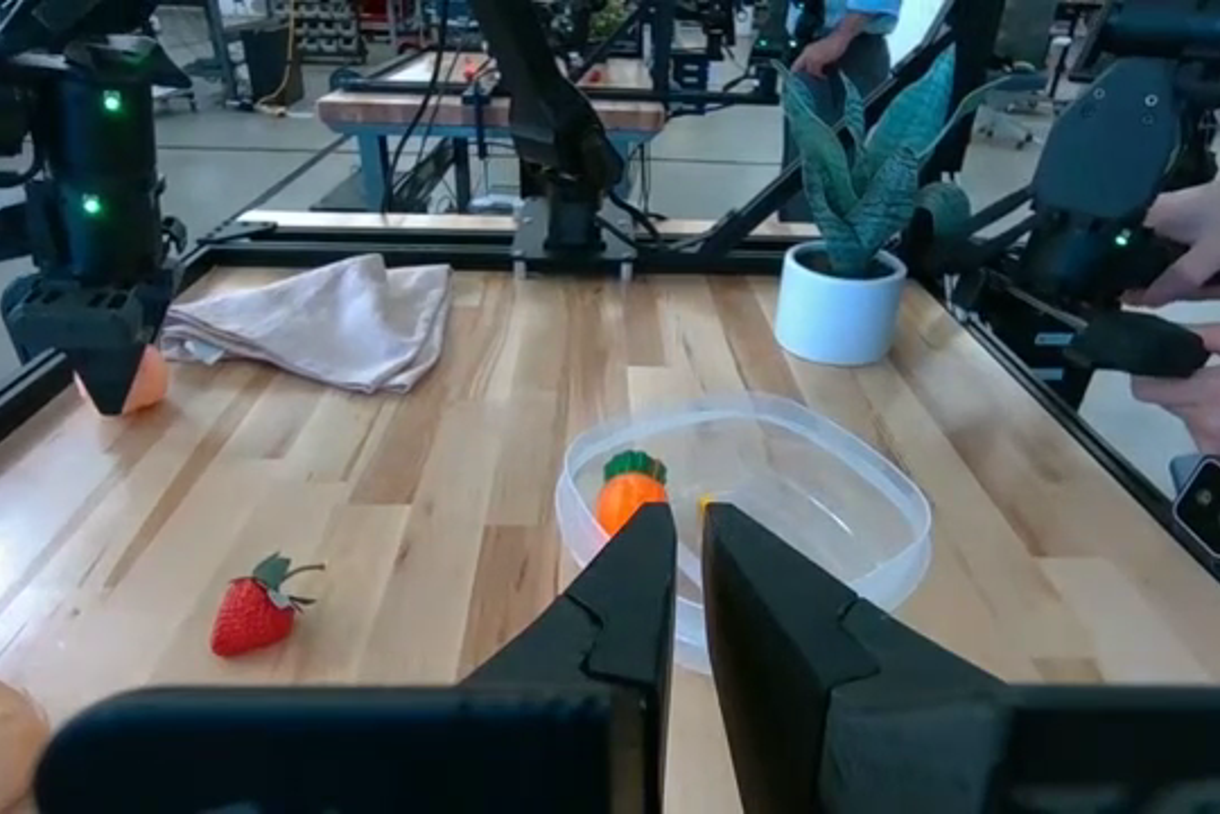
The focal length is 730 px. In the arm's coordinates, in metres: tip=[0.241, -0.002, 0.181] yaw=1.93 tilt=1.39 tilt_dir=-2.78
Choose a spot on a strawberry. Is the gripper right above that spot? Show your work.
Strawberry: pixel (258, 611)
Spot straight below the gripper: below the picture
Error right in the picture ~ -0.174 m
Error up in the picture ~ 0.150 m
Picture right, in the arm's axes = (cos(yaw), sin(yaw)) = (cos(1.93), sin(1.93)) = (-0.352, 0.936)
Picture up, in the arm's axes = (-sin(yaw), cos(yaw)) = (-0.936, -0.352)
Move = error right * picture right + error up * picture up = -0.174 * (-0.352, 0.936) + 0.150 * (-0.936, -0.352) = (-0.079, -0.216) m
Goal = tip + move = (0.241, -0.002) + (-0.079, -0.216) = (0.162, -0.218) m
Distance to move = sqrt((-0.079)**2 + (-0.216)**2) = 0.230 m
Lined up (within 0.02 m)? 0.230 >= 0.02, so no
